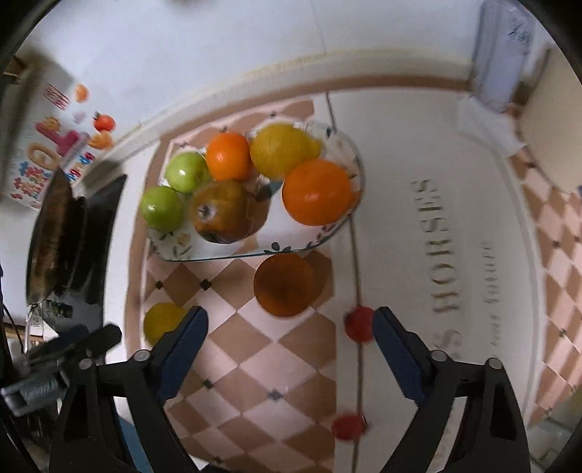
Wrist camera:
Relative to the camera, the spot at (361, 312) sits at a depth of 0.175 meters.
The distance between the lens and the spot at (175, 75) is 0.251 meters.
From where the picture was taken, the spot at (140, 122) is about 0.330 meters away.
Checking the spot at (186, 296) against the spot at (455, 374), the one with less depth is the spot at (455, 374).
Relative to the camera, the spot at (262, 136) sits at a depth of 0.197 meters.
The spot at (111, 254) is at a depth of 0.323 meters.
